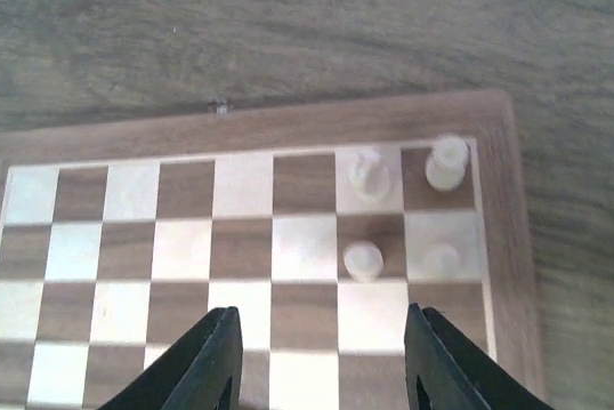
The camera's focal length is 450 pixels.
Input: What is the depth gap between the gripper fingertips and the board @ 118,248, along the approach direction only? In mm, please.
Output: Still 114 mm.
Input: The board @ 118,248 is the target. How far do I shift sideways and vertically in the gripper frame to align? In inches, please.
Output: Move 4.1 in left and 2.3 in down.
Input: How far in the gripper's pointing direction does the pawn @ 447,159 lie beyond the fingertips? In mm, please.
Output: Roughly 85 mm.
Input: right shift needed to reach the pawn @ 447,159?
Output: yes
